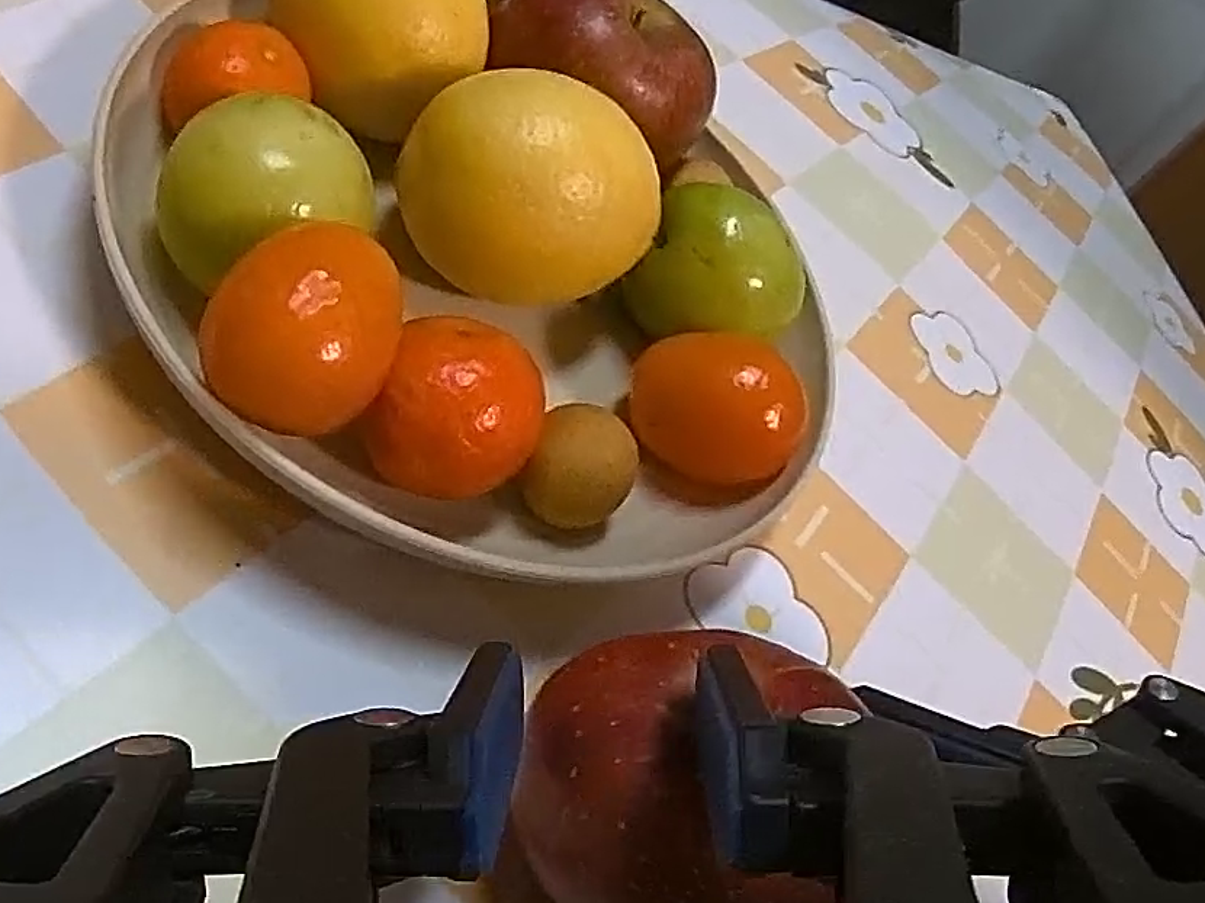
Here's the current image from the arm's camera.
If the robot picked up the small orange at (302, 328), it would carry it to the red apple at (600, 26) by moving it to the right in the frame.
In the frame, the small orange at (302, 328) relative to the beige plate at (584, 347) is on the left.
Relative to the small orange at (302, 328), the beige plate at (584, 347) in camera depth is farther.
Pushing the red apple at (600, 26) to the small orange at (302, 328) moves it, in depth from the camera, closer
